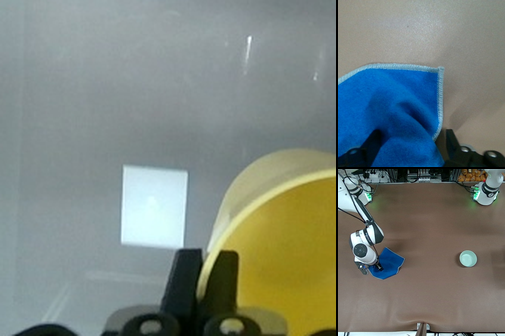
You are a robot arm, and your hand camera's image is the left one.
How wide is the small white label @ (154,207) where the fingers would close on it?
(A) 35 millimetres (B) 53 millimetres
A
Where along the depth axis is the small white label @ (154,207), counting from the camera?
(A) 146 millimetres (B) 1491 millimetres (C) 687 millimetres (D) 317 millimetres
D
